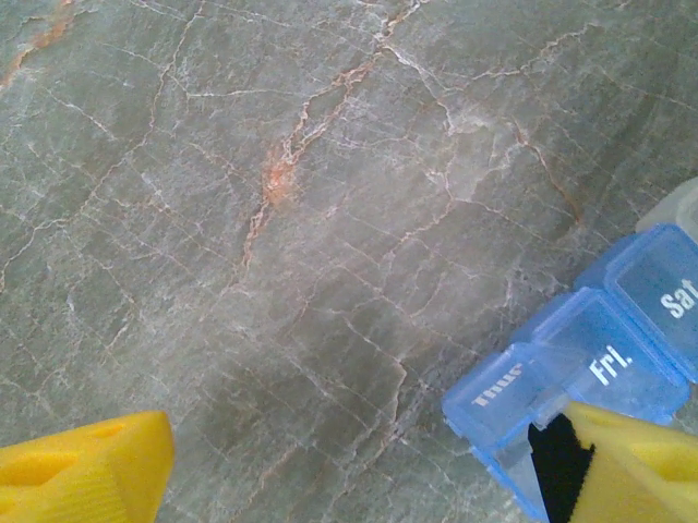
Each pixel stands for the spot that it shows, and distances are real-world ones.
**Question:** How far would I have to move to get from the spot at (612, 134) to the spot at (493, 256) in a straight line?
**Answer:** They're about 60 millimetres apart.

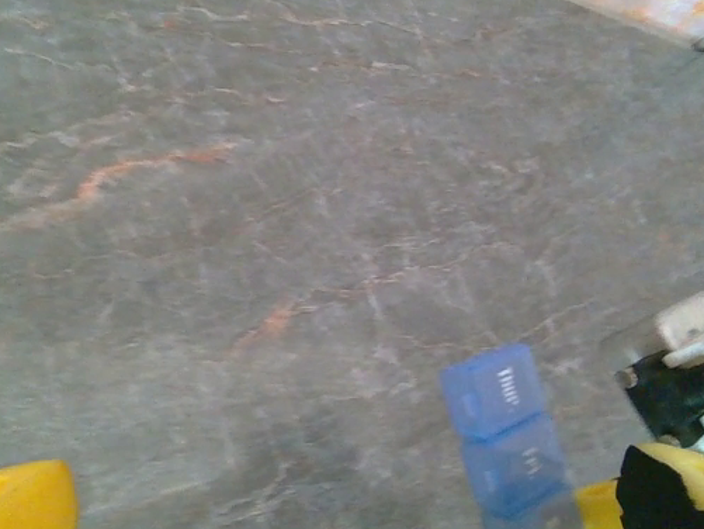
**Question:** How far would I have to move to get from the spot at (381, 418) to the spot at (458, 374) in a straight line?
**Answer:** They're about 93 millimetres apart.

